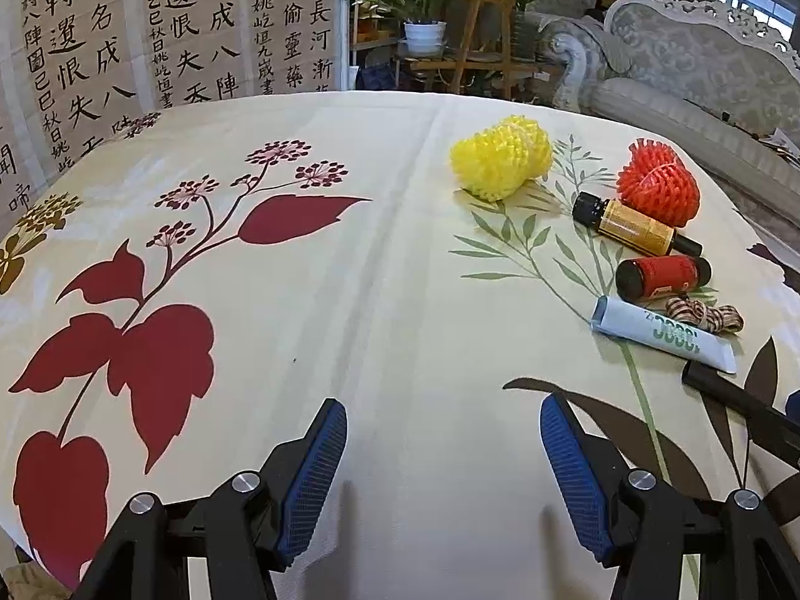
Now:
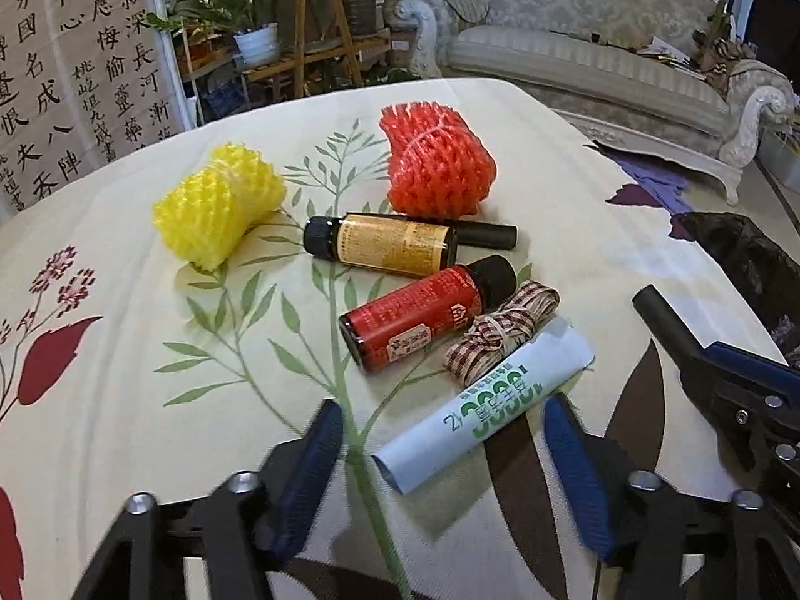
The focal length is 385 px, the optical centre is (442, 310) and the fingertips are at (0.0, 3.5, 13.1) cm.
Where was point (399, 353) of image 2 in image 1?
[654, 290]
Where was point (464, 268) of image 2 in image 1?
[687, 256]
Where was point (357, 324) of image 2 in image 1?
[642, 267]
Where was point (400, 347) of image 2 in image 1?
[657, 286]
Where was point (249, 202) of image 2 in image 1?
[533, 165]
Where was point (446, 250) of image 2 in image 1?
[673, 243]
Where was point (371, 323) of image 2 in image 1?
[650, 270]
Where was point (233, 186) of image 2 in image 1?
[529, 149]
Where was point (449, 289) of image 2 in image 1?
[686, 269]
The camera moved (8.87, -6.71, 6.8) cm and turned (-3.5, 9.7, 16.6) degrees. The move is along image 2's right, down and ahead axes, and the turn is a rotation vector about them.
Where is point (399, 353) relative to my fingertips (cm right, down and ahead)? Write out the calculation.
Match in image 1: (654, 290)
Lens distortion: too large to triangulate
Depth ≈ 13.5 cm
Right of the camera = (x - centre x) · depth / focal length = (399 - 442) · 13.5 / 385 = -1.5 cm
Down from the camera = (y - centre y) · depth / focal length = (353 - 310) · 13.5 / 385 = 1.5 cm
From the fingertips = (right, down, depth) - fingertips = (-1.5, 1.5, 13.5) - (0.0, 3.5, 13.1) = (-1.5, -2.0, 0.4) cm
Between the fingers? maybe
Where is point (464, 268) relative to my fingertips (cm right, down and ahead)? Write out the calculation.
Match in image 1: (687, 256)
Lens distortion: too large to triangulate
Depth ≈ 15.1 cm
Right of the camera = (x - centre x) · depth / focal length = (464 - 442) · 15.1 / 385 = 0.9 cm
Down from the camera = (y - centre y) · depth / focal length = (268 - 310) · 15.1 / 385 = -1.6 cm
From the fingertips = (right, down, depth) - fingertips = (0.9, -1.6, 15.1) - (0.0, 3.5, 13.1) = (0.9, -5.1, 2.0) cm
Between the fingers? no
